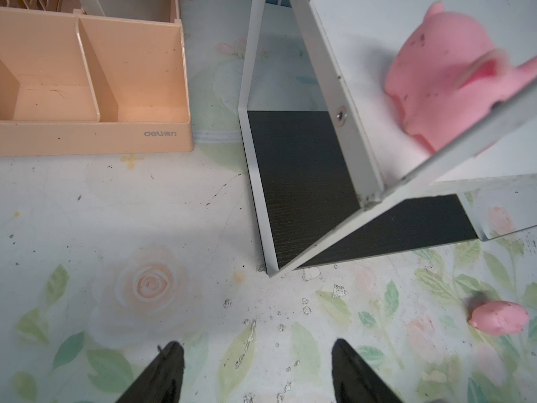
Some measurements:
Question: Sliding the peach file organizer at (57, 83) straight sideways out of the frame, which way is the shorter trip, right or left? Format: JSON
Answer: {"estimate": "left"}

Question: In a 180-degree rotated copy of this photo, is the gripper to the right of the pink pig at (450, 76)? Format: JSON
Answer: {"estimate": "yes"}

